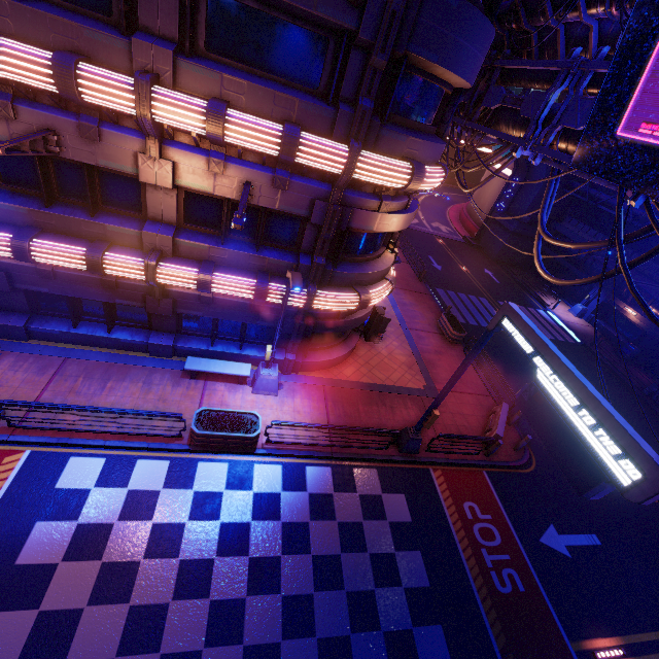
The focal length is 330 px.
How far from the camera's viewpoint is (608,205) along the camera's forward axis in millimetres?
30469

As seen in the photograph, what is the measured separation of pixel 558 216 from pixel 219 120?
130ft

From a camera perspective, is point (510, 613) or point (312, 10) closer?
point (312, 10)

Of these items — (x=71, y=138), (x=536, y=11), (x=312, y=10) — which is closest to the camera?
(x=312, y=10)

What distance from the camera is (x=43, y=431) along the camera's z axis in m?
10.1

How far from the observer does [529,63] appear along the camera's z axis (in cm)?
1140

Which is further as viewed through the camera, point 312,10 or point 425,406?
point 425,406

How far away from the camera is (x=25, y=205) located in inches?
378

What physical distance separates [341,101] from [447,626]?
592 inches

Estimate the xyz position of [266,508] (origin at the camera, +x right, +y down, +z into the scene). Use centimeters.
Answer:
(-200, 564, 1040)

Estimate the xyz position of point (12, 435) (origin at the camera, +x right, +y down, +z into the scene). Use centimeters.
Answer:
(-940, 313, 978)

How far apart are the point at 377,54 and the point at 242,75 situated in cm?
341

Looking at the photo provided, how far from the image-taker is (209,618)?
808cm

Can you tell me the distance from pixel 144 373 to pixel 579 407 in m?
13.7

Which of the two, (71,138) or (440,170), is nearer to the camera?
(71,138)

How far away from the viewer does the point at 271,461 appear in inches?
458

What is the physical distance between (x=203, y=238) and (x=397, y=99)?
736 centimetres

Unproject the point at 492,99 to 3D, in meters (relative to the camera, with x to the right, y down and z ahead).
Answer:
(6.49, -9.15, 13.10)

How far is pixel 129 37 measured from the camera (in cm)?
768

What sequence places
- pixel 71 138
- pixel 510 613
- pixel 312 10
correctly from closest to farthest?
1. pixel 312 10
2. pixel 71 138
3. pixel 510 613

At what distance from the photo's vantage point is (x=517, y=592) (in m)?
10.6

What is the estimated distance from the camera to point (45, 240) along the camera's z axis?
971 cm

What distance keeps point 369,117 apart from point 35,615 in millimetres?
14317
